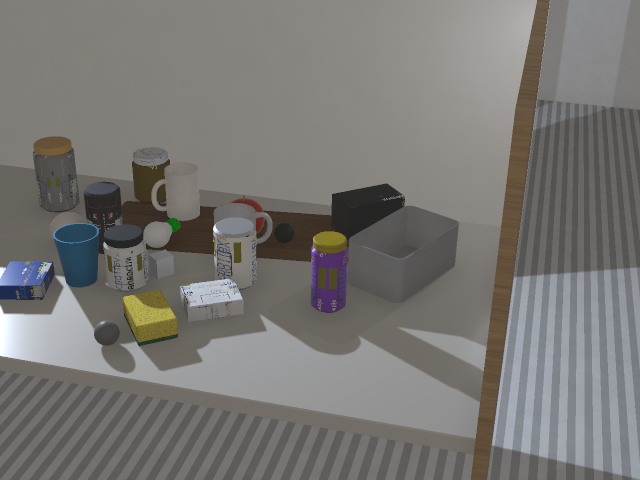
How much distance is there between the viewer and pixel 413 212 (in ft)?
5.634

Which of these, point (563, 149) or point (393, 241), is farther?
point (563, 149)

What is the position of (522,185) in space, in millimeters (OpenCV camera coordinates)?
(236, -63, 1062)

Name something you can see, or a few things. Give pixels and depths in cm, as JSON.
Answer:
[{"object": "ball", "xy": [106, 333], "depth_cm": 141.6}]

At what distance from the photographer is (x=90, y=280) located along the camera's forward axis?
1.601 meters

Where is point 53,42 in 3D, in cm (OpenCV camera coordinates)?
(-64.7, -48.0, 221.4)

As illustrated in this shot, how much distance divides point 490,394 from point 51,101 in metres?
1.515

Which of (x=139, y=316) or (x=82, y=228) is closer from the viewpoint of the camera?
(x=139, y=316)

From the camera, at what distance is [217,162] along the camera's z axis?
2248 mm

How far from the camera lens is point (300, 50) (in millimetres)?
2066

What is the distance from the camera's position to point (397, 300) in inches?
61.57

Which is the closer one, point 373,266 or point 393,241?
point 373,266

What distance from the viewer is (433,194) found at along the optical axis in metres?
2.141

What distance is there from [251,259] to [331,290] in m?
0.164

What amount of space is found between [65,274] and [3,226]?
292mm

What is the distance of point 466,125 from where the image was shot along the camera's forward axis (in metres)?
2.047

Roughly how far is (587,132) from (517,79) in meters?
2.786

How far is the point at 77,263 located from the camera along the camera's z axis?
5.151ft
